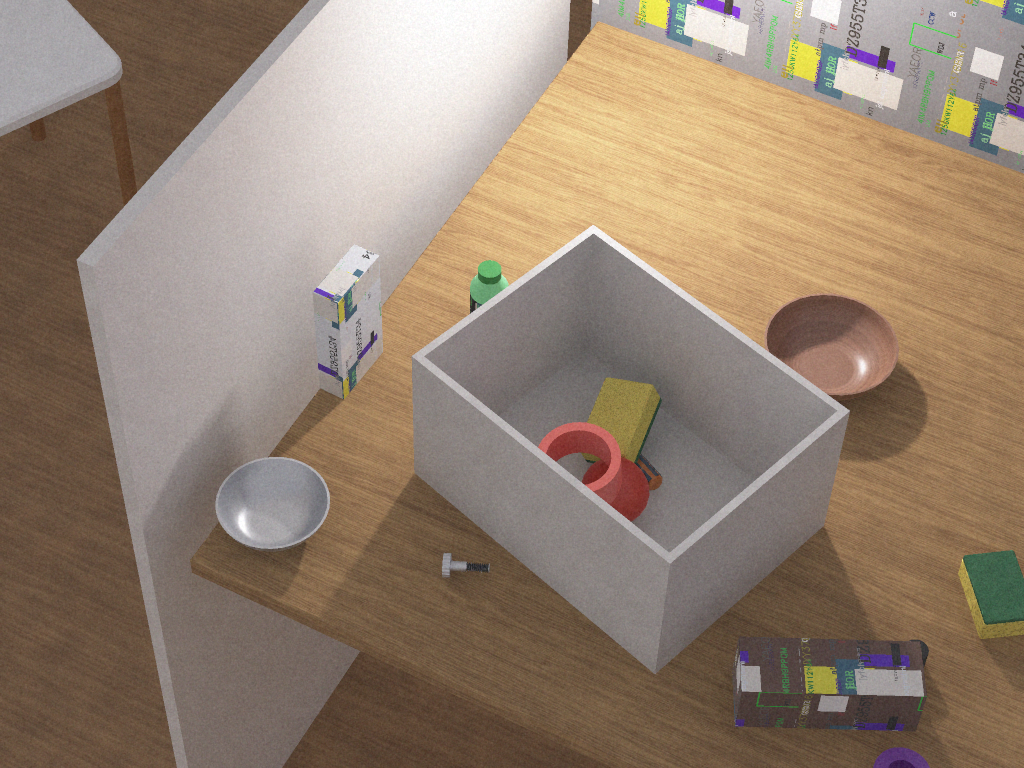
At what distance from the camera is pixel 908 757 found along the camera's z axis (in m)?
2.365

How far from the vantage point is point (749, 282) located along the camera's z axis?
9.307 ft

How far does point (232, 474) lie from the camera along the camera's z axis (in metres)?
2.567

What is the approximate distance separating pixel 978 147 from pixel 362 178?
0.880 m

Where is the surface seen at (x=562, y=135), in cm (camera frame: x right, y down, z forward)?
(7.1, -34.8, 300.7)

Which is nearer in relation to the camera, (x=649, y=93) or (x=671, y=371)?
(x=671, y=371)

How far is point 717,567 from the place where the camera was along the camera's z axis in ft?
7.858

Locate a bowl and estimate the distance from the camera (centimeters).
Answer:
(834, 343), 276.5 centimeters

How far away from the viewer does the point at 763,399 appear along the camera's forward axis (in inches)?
98.98

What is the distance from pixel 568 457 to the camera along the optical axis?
264.1 centimetres

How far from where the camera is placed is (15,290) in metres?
3.933

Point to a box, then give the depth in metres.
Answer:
(348, 321), 2.605 metres

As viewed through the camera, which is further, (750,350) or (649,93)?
(649,93)

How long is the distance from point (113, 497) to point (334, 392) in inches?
41.86

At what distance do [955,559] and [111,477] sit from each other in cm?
164.1

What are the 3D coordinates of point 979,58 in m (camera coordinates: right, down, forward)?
(0.625, -0.435, 2.875)

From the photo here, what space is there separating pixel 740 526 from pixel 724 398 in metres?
0.245

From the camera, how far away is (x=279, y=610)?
2.518m
